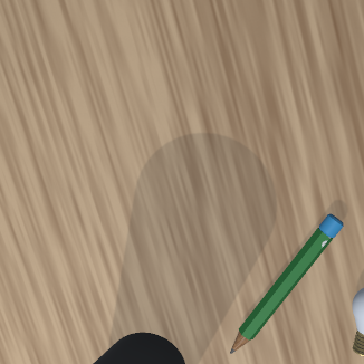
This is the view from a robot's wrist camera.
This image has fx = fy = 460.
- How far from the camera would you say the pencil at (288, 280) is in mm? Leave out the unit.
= 241
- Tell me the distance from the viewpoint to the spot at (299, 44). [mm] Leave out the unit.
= 235
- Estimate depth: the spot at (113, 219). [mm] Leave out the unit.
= 269
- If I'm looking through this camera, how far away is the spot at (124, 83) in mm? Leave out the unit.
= 258
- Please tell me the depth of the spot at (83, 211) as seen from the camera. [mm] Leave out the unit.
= 272
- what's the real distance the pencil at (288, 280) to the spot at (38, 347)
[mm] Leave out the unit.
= 160
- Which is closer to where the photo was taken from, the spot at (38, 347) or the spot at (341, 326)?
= spot at (341, 326)
